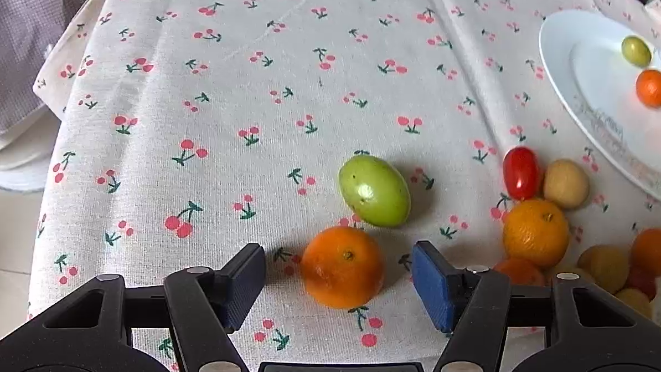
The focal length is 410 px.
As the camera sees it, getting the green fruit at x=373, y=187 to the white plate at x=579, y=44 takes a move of 7.2 inches right, 4.1 inches up and 4.8 inches forward.
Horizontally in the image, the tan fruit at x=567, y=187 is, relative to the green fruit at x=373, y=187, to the right.
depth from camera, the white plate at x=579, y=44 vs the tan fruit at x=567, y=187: farther
